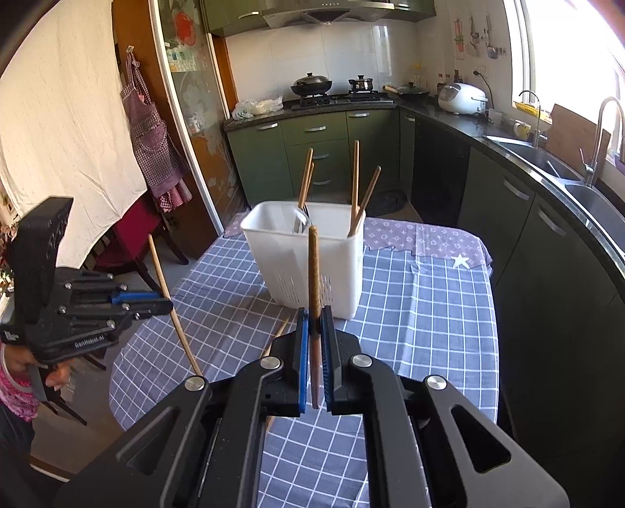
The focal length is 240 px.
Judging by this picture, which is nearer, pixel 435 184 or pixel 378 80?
pixel 435 184

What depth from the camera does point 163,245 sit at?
1911 millimetres

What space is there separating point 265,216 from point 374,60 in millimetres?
2188

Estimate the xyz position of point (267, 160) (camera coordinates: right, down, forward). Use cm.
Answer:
(-33.0, -74.1, 171.6)

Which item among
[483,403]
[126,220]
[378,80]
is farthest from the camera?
[378,80]

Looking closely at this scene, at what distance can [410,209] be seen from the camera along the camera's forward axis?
1747 millimetres

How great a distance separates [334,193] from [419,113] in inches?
38.43

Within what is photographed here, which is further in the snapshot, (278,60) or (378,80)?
(378,80)

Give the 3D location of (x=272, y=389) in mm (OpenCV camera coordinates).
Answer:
(-13, 45, 73)

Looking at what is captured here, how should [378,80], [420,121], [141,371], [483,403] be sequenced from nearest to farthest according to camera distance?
[483,403] → [141,371] → [420,121] → [378,80]

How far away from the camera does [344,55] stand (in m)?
1.528

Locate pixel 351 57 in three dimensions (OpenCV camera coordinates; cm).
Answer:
(35.6, -175.6, 154.1)

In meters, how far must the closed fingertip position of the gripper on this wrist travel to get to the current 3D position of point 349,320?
0.233

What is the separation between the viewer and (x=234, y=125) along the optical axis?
150.9cm

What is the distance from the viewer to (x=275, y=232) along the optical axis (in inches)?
10.40

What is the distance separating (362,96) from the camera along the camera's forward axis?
156.5 cm

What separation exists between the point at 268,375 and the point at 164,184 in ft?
4.577

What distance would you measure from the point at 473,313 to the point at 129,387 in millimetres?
593

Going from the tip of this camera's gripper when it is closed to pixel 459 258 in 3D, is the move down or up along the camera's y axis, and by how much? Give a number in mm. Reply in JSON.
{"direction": "up", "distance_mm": 36}

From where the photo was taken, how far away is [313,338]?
11.4 cm

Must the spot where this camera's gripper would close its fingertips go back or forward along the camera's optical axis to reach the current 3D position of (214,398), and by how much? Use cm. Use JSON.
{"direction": "back", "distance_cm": 6.3}

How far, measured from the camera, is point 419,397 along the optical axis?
0.211 feet

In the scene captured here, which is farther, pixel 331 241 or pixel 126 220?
pixel 126 220

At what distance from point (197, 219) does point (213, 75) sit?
1121 millimetres

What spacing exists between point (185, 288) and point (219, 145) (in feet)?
4.573

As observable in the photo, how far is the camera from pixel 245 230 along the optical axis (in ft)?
0.918

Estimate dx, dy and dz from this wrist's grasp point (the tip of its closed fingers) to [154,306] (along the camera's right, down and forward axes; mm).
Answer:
(-144, 8, 54)
